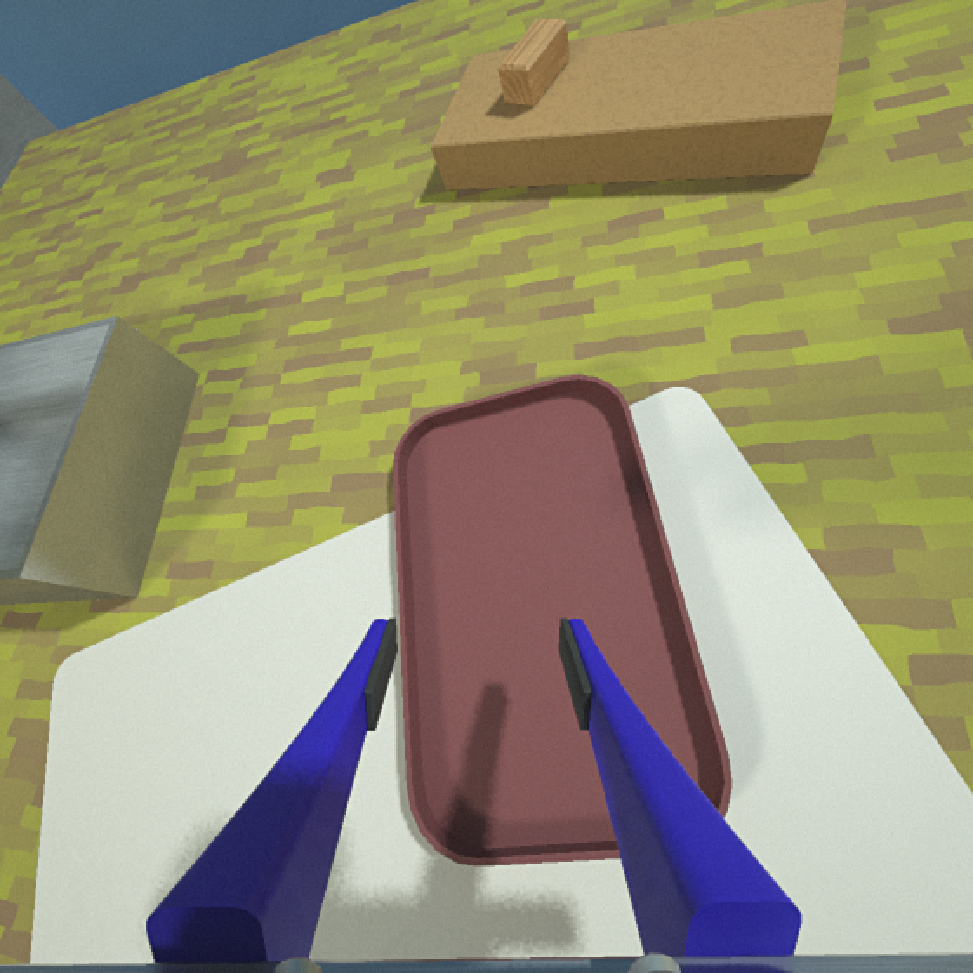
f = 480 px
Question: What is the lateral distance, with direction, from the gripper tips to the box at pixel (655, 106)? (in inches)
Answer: 3.2 in right

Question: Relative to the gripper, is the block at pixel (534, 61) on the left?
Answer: No

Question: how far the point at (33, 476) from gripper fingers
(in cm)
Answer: Roughly 31.4 cm

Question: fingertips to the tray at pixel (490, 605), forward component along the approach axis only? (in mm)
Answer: Roughly 53 mm

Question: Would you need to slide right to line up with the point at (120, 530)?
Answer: No

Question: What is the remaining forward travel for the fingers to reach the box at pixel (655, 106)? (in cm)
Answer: Roughly 14.9 cm

